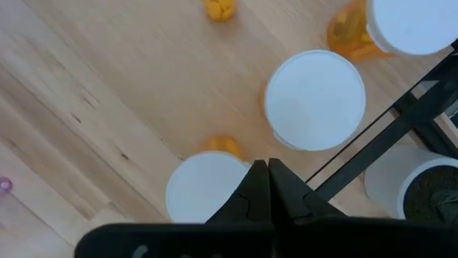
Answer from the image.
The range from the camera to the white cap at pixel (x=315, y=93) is 11.0 centimeters.
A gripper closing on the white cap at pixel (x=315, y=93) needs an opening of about 4.4 centimeters.
